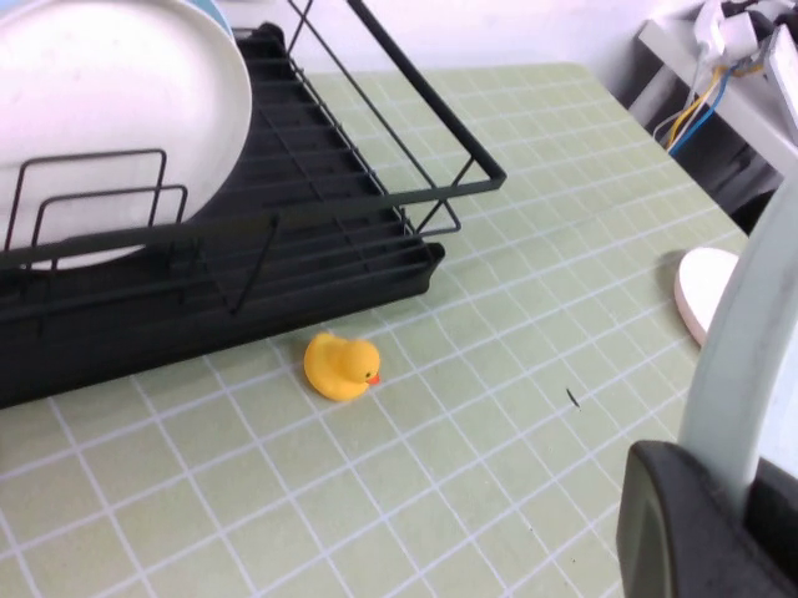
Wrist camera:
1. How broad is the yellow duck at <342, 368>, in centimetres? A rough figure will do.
It measures about 5 centimetres.
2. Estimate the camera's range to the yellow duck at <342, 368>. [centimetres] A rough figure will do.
Approximately 51 centimetres.
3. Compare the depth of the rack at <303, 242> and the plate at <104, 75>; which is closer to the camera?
The plate is closer.
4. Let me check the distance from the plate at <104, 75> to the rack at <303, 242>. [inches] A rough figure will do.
approx 8 inches
